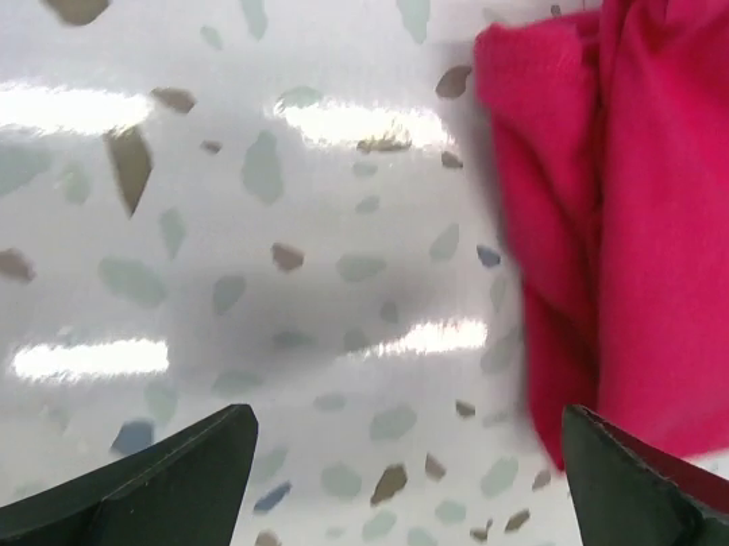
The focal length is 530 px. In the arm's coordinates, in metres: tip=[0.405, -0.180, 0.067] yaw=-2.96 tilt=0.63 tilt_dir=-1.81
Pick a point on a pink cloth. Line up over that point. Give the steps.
Pink cloth: at (677, 135)
Where the gripper would land: (371, 357)
Error right in the picture ≈ 0.092 m
Error up in the picture ≈ 0.079 m
Picture right, in the arm's axes = (cos(yaw), sin(yaw)) = (cos(-2.96), sin(-2.96)) = (-0.984, -0.181)
Picture up, in the arm's axes = (-sin(yaw), cos(yaw)) = (0.181, -0.984)
Move = error right · picture right + error up · picture up = 0.092 · (-0.984, -0.181) + 0.079 · (0.181, -0.984) = (-0.076, -0.094) m
Goal = tip + move = (0.405, -0.180) + (-0.076, -0.094) = (0.329, -0.274) m
Distance to move = √((-0.076)² + (-0.094)²) = 0.121 m
Lined up before moving (within 0.02 m)? 0.121 ≥ 0.02, so no
